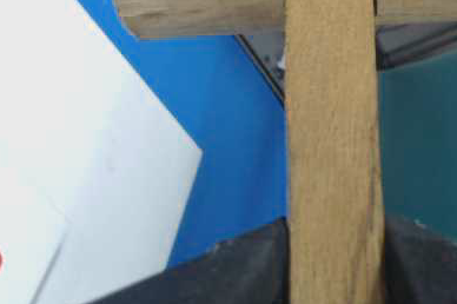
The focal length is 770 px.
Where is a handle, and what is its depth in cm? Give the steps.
Location: (332, 140)
Endpoints: (288, 219), (383, 216)
Apparent size = √((383 − 288)² + (219 − 216)²) = 95 px
Actual size ≈ 1.8 cm
Distance from the camera = focal length × actual size ÷ apparent size = 770 × 1.8 ÷ 95 = 14.6 cm
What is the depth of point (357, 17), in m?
0.154
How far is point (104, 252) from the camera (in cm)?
44.2
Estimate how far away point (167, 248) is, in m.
0.493
